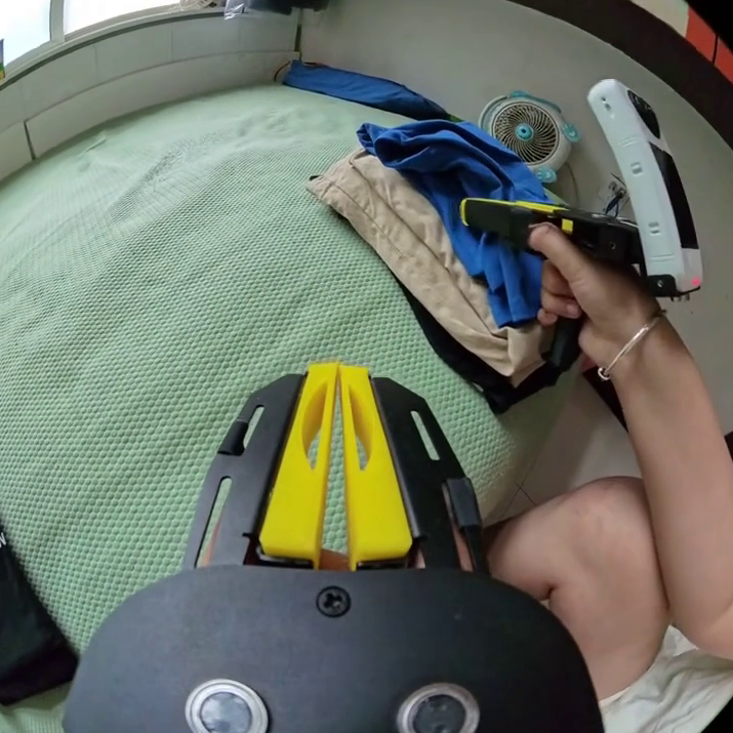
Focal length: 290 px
[request] Find the distance between the point at <214, 368> and the camera. Use centimetres. Format: JSON
[reply] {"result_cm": 30.4}
[request] Where along the depth axis is the point at <171, 355>, counting from the camera? Use centimetres. Format: JSON
[reply] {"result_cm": 29.7}
[request] Give me the depth of the point at <431, 256>. Use centimetres. Format: JSON
[reply] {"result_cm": 36.2}
[request] How far into the scene is the point at <202, 252>, counting from the camera? Use centimetres. Format: JSON
[reply] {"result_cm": 37.5}
